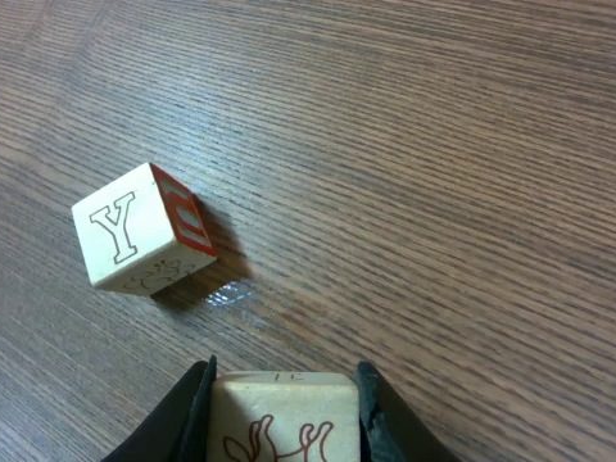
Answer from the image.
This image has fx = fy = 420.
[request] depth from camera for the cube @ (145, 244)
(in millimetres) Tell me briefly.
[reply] Along the camera's viewing axis, the cube @ (145, 244) is 122 millimetres out.
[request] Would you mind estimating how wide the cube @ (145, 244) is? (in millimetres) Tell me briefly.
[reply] The width across the cube @ (145, 244) works out to 40 millimetres.
